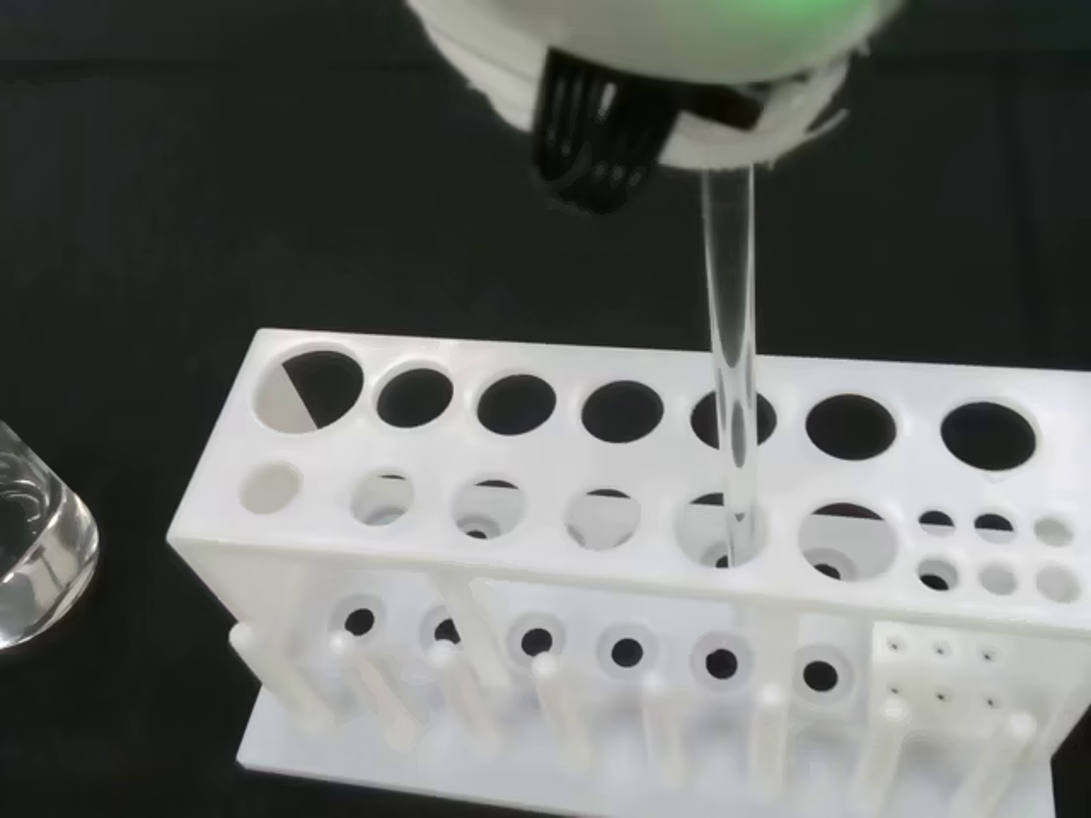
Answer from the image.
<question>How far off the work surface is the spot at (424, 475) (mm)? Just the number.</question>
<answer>87</answer>
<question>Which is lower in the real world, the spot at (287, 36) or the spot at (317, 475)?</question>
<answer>spot at (287, 36)</answer>
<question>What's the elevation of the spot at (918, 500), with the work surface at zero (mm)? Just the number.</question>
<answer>86</answer>
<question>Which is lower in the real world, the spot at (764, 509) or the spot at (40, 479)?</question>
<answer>spot at (40, 479)</answer>
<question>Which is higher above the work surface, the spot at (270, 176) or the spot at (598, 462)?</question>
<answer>spot at (598, 462)</answer>
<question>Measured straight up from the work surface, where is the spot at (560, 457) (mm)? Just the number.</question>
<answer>87</answer>
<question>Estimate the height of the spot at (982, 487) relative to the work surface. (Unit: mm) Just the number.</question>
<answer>86</answer>
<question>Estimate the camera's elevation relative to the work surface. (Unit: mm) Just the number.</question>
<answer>308</answer>
